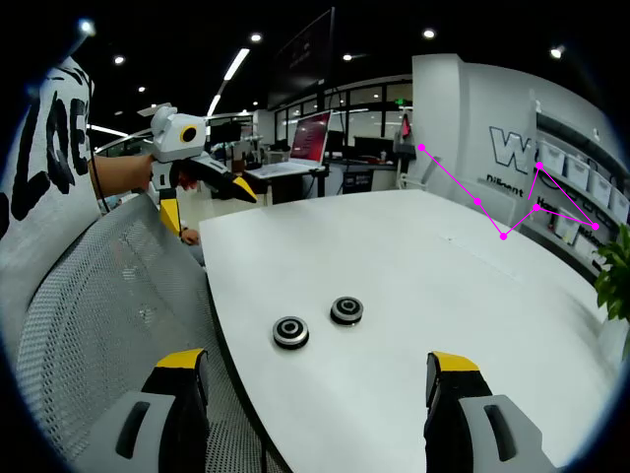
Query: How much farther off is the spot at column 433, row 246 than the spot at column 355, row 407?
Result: 28.9 centimetres
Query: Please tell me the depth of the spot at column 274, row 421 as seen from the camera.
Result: 14.4 centimetres
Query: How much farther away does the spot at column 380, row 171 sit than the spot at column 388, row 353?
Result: 200.6 centimetres
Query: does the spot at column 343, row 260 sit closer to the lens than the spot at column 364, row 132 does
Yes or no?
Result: Yes
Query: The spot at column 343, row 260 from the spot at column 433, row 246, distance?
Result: 24.5 centimetres
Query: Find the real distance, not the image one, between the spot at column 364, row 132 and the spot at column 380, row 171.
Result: 172.9 centimetres
